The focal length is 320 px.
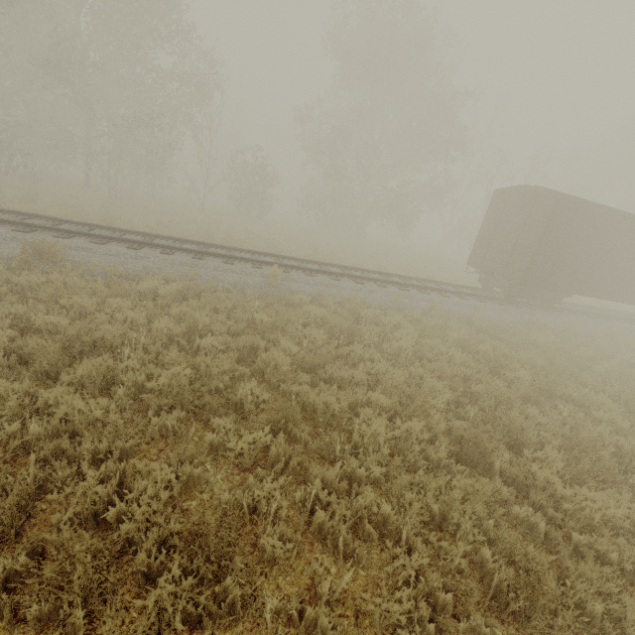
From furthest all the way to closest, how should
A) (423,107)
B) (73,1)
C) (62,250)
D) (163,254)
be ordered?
(423,107), (73,1), (163,254), (62,250)

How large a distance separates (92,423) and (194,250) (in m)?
7.82

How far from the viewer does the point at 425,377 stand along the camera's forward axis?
281 inches

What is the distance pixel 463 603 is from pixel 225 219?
2373 centimetres

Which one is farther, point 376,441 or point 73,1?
point 73,1

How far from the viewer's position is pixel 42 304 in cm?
651

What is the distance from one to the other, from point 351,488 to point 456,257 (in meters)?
34.0

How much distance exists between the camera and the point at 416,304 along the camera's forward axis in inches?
470

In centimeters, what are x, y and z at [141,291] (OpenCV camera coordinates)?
(-448, -67, 808)

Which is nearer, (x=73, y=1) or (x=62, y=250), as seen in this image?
(x=62, y=250)

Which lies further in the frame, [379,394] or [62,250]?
[62,250]

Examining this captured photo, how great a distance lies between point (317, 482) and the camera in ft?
11.6

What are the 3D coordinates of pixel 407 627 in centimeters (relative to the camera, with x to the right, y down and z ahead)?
(83, 286, 293)

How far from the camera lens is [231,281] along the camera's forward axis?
9.98 meters

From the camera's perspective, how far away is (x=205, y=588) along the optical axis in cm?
281

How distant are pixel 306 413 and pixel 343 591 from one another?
2.66 m

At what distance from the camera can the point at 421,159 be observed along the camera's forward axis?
2653cm

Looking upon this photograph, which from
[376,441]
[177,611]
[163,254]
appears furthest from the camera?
[163,254]

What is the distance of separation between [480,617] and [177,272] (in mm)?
9731

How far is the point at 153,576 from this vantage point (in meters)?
2.83

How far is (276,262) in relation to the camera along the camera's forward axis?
463 inches

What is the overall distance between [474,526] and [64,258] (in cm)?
1093
